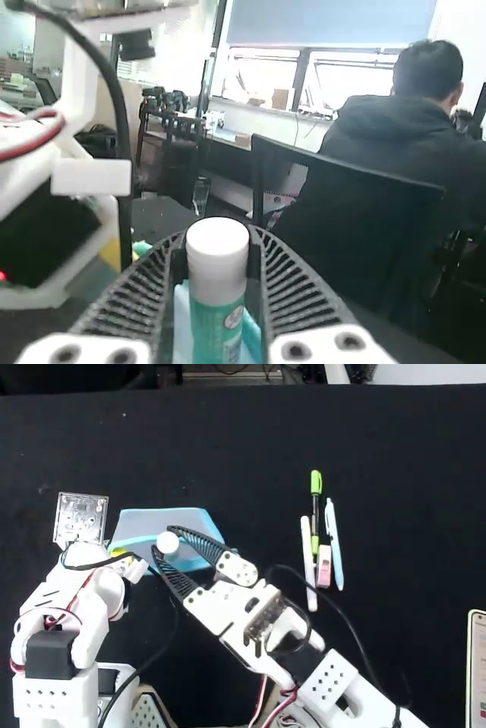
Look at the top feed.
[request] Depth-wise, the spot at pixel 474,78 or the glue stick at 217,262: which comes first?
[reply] the glue stick at 217,262
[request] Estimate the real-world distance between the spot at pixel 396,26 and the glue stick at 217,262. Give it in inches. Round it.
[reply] about 94 in
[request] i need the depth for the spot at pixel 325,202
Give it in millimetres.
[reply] about 705 mm
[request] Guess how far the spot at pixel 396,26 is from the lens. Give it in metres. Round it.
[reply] about 2.07 m
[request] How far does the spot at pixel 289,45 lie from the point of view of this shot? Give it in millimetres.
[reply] about 2581 mm
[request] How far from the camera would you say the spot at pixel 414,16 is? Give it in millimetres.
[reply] about 2007 mm
